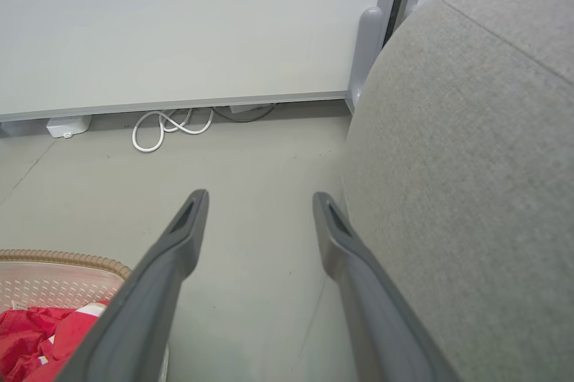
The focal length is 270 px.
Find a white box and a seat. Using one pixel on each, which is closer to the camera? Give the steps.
White box: at (67, 125), depth ≈ 65.9 cm
Seat: at (486, 182), depth ≈ 11.7 cm
Depths: 11.7 < 65.9
Answer: seat
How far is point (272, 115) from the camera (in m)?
0.681
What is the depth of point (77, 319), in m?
0.259
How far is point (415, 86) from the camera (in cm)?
18.3
